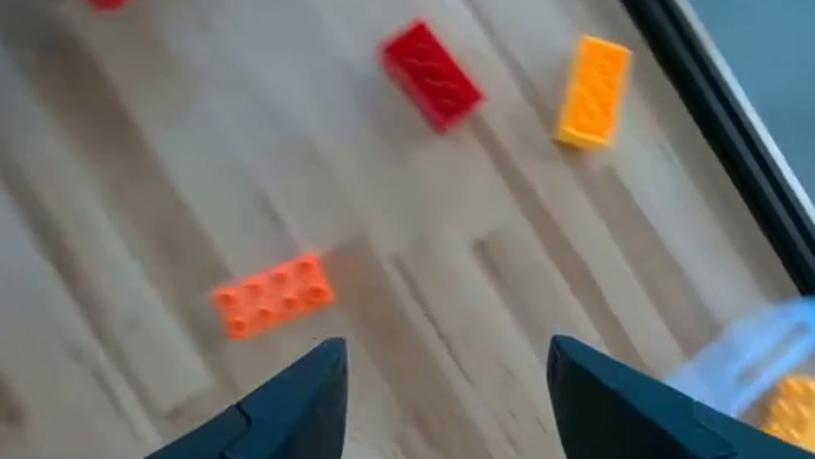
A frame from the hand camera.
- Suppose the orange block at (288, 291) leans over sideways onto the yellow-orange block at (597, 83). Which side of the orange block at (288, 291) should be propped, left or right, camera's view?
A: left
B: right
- B
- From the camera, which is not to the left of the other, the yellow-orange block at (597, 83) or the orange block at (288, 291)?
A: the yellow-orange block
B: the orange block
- A
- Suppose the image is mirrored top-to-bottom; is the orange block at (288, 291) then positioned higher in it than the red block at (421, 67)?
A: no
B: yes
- B
